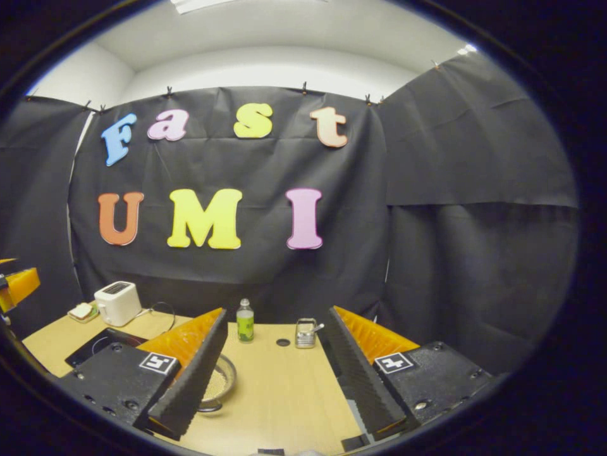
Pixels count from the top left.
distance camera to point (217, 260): 848mm.
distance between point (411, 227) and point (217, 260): 907mm.
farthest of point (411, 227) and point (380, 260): Point (380, 260).
